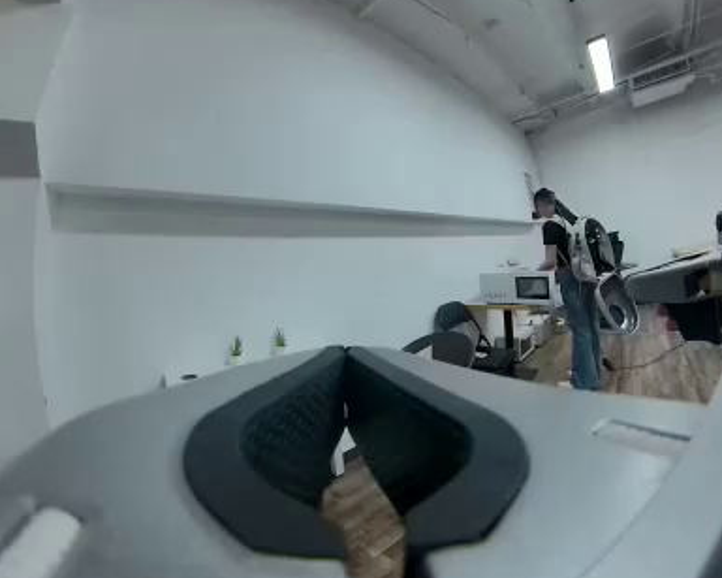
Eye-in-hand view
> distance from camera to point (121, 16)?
0.62 m
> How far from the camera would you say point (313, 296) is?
1.54 m
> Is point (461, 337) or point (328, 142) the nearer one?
point (328, 142)
